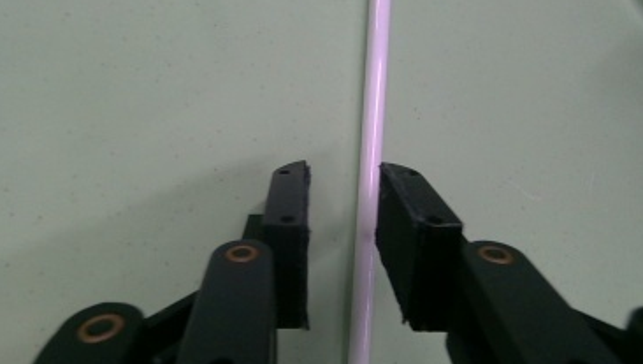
> Work out which of the point at <603, 29> and the point at <65, 51> is closer to the camera. Reply in plain English.
It's the point at <65, 51>.
> Which object, the point at <158, 85> or the point at <582, 131>, has more distance to the camera? Reply in plain English.
The point at <582, 131> is further away.
> Which of the two, the point at <13, 357> or the point at <447, 88>, is further from the camera? Reply in plain English.
That's the point at <447, 88>.
> Estimate the camera's range to the point at <111, 102>. Roughly is fine. Reply in plain English.
About 0.10m.
